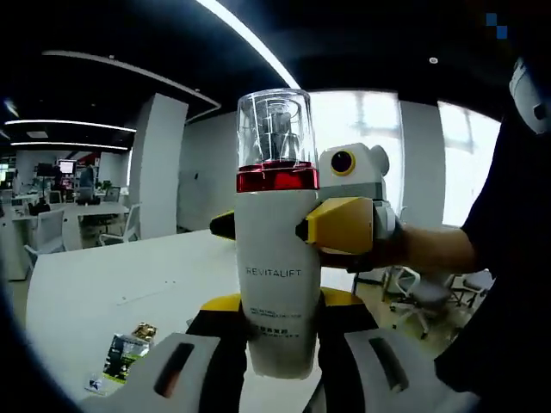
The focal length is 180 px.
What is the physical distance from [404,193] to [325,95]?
177.7cm

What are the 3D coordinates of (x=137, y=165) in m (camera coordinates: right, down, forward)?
(-2.303, -0.664, 2.247)

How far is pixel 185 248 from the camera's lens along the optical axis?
3.150 ft

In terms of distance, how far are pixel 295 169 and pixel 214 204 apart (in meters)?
3.325

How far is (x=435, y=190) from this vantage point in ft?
5.653

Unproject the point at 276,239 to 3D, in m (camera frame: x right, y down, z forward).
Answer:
(-0.001, 0.014, 0.076)

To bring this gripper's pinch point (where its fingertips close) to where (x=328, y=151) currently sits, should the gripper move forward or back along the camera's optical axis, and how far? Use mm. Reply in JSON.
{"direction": "forward", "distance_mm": 64}

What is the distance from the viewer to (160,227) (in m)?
2.604

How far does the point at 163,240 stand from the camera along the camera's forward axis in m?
1.005

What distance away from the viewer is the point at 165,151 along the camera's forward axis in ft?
8.214

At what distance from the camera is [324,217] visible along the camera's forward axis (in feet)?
0.208

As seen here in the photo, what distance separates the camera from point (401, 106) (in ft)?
5.970

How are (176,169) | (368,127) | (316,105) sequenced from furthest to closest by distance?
1. (176,169)
2. (316,105)
3. (368,127)

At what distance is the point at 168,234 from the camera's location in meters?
2.747

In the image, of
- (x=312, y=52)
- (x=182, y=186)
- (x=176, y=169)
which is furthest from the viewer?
(x=182, y=186)

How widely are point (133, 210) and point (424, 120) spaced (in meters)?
3.706

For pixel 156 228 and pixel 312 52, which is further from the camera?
pixel 156 228

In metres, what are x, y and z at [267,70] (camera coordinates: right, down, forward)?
(-0.178, -2.075, 2.203)

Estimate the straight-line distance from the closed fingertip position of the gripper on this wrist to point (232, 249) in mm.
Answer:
1005

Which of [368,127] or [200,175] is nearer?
[368,127]

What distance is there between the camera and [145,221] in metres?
2.337

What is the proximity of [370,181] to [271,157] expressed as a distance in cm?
12.5

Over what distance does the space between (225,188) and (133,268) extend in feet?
8.463

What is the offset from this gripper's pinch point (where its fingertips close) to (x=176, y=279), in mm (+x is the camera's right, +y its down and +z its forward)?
(-408, 242, 483)

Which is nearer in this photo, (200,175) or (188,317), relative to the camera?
(188,317)

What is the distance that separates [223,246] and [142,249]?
0.513 meters

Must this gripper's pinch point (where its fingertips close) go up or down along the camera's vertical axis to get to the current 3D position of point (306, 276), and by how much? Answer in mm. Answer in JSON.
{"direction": "up", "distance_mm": 20}
